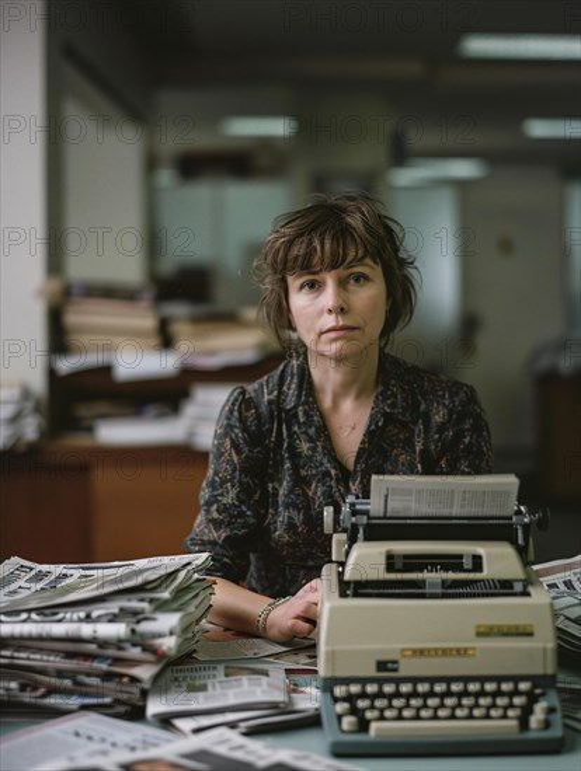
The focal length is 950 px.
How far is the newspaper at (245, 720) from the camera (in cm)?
118.5
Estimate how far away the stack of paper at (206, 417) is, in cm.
322.7
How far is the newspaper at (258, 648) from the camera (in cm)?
152.4
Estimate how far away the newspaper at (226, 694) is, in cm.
125.4
